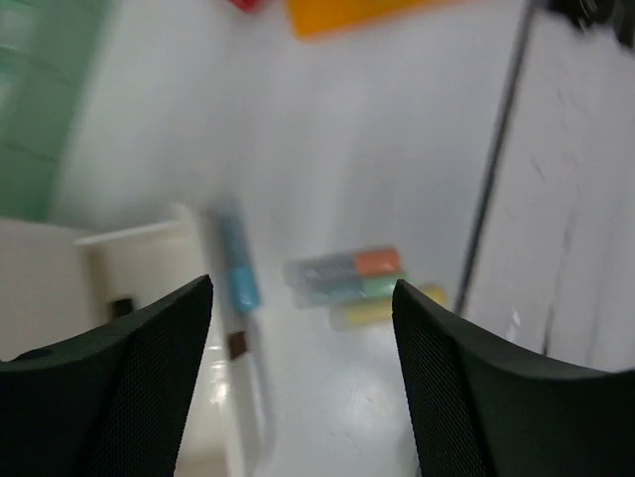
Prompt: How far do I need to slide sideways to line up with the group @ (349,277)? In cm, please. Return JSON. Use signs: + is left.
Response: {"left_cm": -3.8}

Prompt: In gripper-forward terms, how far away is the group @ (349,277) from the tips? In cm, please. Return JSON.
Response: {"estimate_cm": 14.1}

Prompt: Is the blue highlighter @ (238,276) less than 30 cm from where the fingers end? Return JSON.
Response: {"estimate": true}

